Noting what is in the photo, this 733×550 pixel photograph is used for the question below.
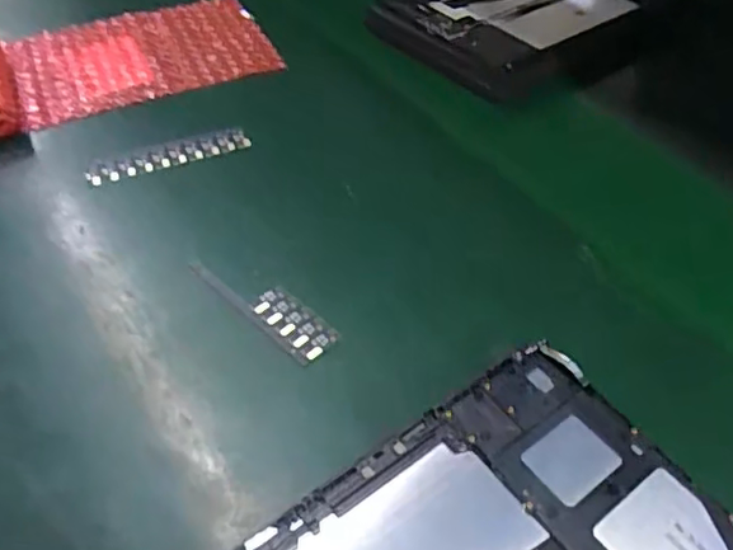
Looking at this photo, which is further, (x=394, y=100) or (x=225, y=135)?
(x=394, y=100)

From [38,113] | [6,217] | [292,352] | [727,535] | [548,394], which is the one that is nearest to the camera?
[727,535]

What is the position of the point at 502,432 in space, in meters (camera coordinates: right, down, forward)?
(0.056, 0.064, 0.305)

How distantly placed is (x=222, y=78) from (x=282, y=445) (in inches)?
11.73

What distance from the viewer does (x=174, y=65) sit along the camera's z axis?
54.3 cm

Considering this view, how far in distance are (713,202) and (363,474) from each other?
31.3 centimetres

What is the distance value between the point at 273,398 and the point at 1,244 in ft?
0.63

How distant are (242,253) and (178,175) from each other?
6.4 centimetres

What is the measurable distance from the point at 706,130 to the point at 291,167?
0.73 metres

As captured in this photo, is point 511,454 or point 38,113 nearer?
point 511,454

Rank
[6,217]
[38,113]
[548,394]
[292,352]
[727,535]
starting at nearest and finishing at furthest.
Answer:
[727,535], [548,394], [292,352], [6,217], [38,113]

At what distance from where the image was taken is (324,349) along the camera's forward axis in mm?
368

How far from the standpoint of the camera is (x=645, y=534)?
0.894 ft

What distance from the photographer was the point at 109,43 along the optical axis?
56.3 cm

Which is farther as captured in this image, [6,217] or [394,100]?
[394,100]

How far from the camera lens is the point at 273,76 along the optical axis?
0.54m

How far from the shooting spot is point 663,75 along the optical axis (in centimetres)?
68.8

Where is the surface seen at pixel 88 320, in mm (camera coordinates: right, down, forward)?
(-141, 22, 401)

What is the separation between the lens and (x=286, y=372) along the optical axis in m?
0.37

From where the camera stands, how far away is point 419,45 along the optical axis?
0.55 metres

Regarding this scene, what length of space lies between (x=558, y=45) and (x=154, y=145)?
0.962ft

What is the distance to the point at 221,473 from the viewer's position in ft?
1.15

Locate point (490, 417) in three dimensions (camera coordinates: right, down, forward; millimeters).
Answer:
(52, 58, 310)
